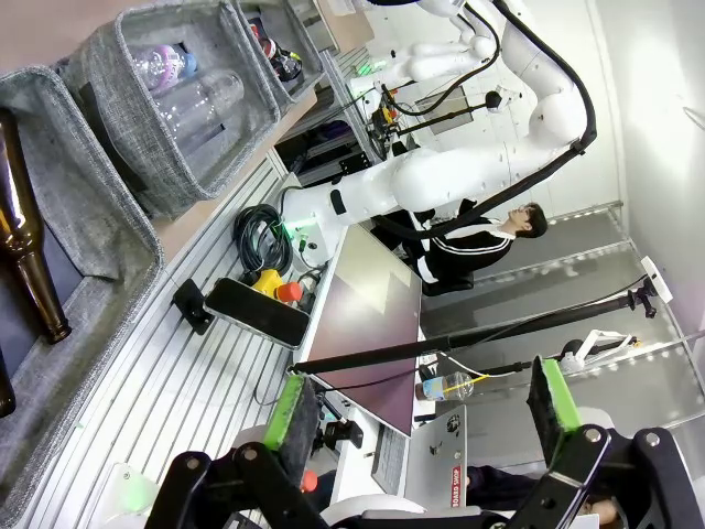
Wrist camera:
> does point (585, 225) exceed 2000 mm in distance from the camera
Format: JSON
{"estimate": true}
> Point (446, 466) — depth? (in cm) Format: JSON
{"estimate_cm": 88}
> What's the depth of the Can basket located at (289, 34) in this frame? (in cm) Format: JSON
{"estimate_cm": 79}
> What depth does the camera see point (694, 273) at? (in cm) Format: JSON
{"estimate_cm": 208}
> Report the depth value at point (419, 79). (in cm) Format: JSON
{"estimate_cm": 173}
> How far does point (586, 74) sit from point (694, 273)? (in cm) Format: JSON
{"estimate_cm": 186}
